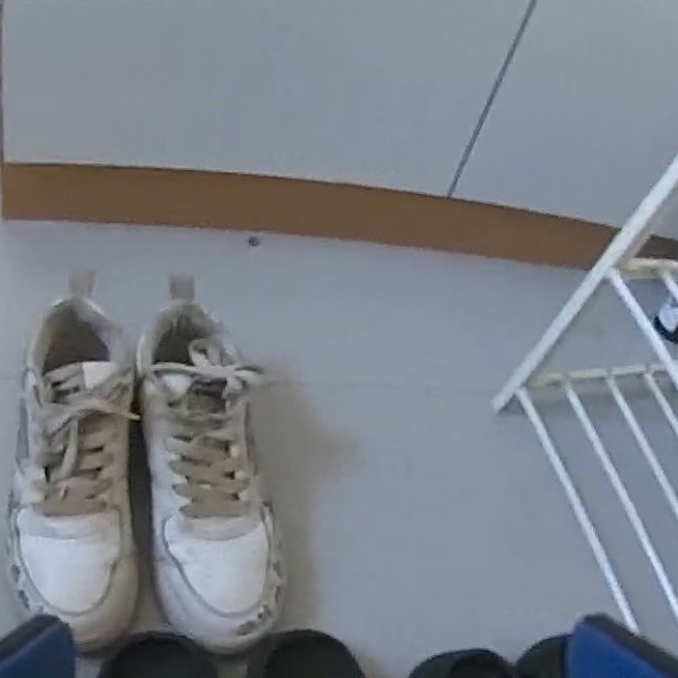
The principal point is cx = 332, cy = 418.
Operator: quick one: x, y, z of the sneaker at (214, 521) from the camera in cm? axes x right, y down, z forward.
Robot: (-7.9, 6.4, 56.5)
